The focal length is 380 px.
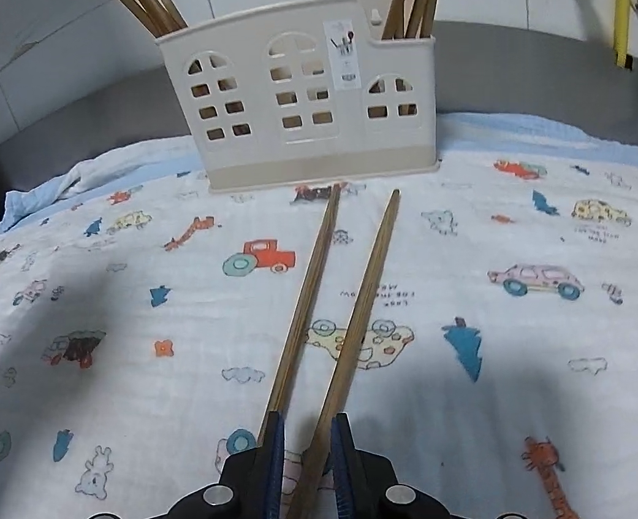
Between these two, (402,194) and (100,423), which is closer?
(100,423)

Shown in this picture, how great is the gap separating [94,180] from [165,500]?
0.396m

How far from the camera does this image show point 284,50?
0.748ft

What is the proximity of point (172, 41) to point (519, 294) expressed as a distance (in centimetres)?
27.4

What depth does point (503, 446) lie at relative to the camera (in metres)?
0.118

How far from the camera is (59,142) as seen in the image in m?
0.395

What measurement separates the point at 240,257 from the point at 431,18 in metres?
0.207

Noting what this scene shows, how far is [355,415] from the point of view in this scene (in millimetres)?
139

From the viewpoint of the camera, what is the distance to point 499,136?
0.335 metres

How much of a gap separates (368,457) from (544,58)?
420 mm

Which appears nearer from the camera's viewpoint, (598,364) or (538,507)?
(538,507)

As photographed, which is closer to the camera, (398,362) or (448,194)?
(398,362)

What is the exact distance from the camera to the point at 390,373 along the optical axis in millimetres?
151

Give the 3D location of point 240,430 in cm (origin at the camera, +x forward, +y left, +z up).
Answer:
(14.1, 3.2, -7.0)

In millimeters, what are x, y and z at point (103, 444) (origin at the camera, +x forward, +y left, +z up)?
(141, 103, -83)

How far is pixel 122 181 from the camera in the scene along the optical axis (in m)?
0.380

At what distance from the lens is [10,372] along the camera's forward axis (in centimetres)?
18.7
